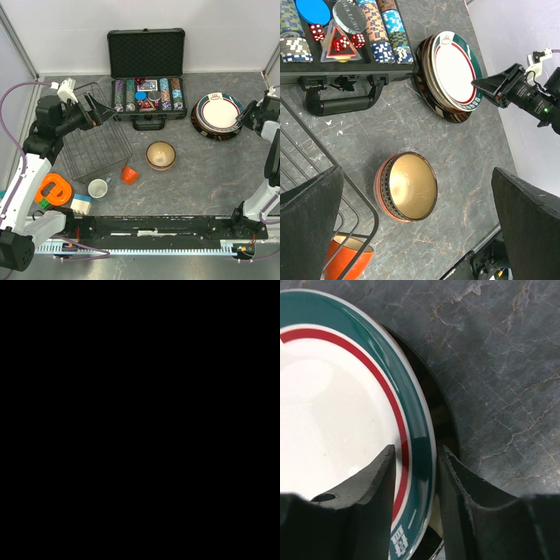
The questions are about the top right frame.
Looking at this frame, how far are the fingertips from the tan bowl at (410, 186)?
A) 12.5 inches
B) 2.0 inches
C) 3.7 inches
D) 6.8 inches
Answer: A
